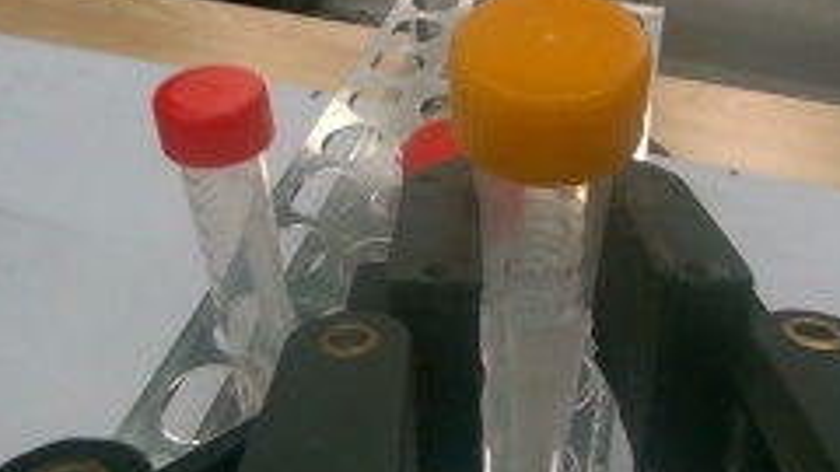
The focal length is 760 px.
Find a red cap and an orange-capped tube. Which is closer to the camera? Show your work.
Red cap: at (211, 106), depth ≈ 13.8 cm
Orange-capped tube: at (551, 54), depth ≈ 6.9 cm
Compare the depths: 6.9 < 13.8
Closer to the camera: orange-capped tube
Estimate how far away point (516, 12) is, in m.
0.073
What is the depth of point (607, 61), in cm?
6.9
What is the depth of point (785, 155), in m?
0.387
